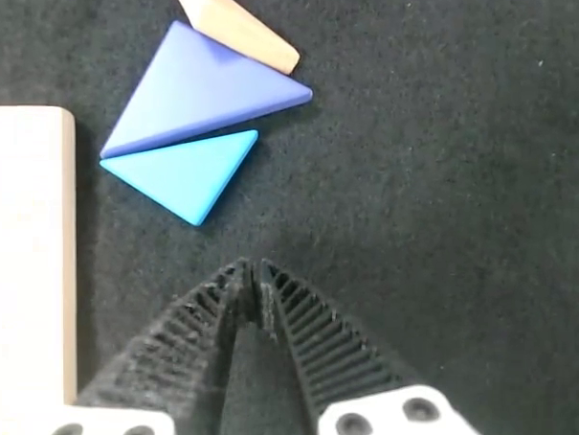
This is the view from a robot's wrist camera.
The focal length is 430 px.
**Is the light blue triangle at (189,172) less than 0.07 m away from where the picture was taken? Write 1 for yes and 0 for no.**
0

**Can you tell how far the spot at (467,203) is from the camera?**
around 0.146 m

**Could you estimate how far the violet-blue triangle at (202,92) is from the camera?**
around 0.136 m

